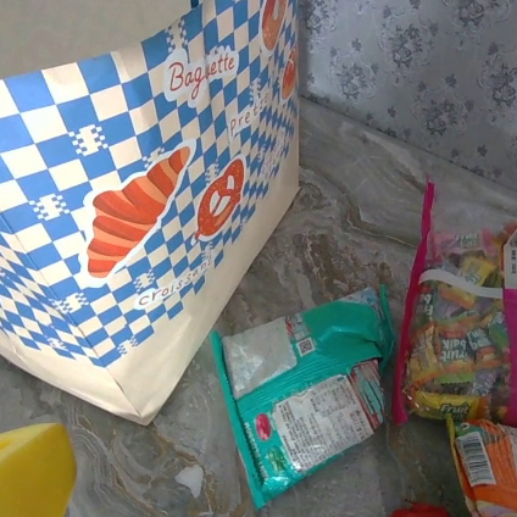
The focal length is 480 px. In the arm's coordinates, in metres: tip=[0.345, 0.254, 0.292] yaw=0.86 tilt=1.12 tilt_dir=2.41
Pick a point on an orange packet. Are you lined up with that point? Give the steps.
Orange packet: at (510, 483)
Going straight down, the gripper lands: below the picture
Offset right in the picture ≈ 0.131 m
Offset up in the picture ≈ 0.044 m
Picture right, in the arm's axes = (cos(yaw), sin(yaw)) = (cos(0.86), sin(0.86)) = (0.652, 0.758)
Picture up, in the arm's axes = (-sin(yaw), cos(yaw)) = (-0.758, 0.652)
Move = offset right × picture right + offset up × picture up = 0.131 × (0.652, 0.758) + 0.044 × (-0.758, 0.652) = (0.052, 0.128) m
Goal = tip + move = (0.345, 0.254) + (0.052, 0.128) = (0.397, 0.382) m
Length of the move = √(0.052² + 0.128²) = 0.138 m
Lined up (within 0.02 m)? 0.138 ≥ 0.02, so no
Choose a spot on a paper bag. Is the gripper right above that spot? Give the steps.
Paper bag: at (95, 213)
Going straight down, the gripper lands: below the picture
Offset right in the picture ≈ -0.087 m
Offset up in the picture ≈ 0.114 m
Picture right, in the arm's axes = (cos(yaw), sin(yaw)) = (cos(0.86), sin(0.86)) = (0.652, 0.758)
Picture up, in the arm's axes = (-sin(yaw), cos(yaw)) = (-0.758, 0.652)
Move = offset right × picture right + offset up × picture up = -0.087 × (0.652, 0.758) + 0.114 × (-0.758, 0.652) = (-0.143, 0.008) m
Goal = tip + move = (0.345, 0.254) + (-0.143, 0.008) = (0.202, 0.262) m
Length of the move = √((-0.143)² + 0.008²) = 0.143 m
Lined up (within 0.02 m)? 0.143 ≥ 0.02, so no
